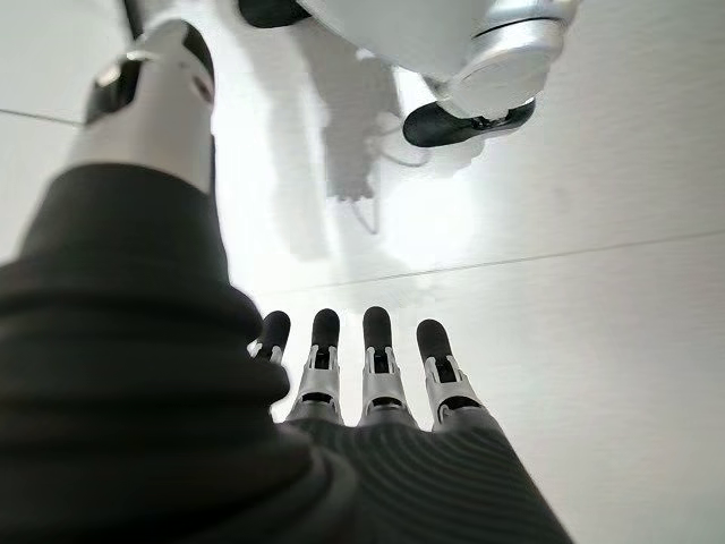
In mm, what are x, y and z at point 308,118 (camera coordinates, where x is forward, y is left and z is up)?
(610, 52, 229)

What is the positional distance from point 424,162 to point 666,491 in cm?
70.1

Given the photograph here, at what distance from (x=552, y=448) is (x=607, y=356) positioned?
0.611ft

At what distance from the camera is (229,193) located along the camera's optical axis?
0.636m

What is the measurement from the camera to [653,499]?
62.7cm

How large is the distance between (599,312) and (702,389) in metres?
0.211

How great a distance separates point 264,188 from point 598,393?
669 mm

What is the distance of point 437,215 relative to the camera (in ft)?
1.989

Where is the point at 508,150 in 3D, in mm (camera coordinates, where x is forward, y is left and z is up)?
(583, -274, 166)

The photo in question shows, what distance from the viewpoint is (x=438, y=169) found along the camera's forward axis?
597mm

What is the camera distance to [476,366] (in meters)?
0.628

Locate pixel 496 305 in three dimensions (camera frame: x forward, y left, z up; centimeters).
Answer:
(61.5, -27.1, -9.1)

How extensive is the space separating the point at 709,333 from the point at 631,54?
1.497 ft

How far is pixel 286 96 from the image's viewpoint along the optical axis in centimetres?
61.0

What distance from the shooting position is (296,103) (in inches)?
23.99

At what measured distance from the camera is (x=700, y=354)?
589 mm

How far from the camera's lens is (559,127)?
1.869 ft

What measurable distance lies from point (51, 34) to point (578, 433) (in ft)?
3.088
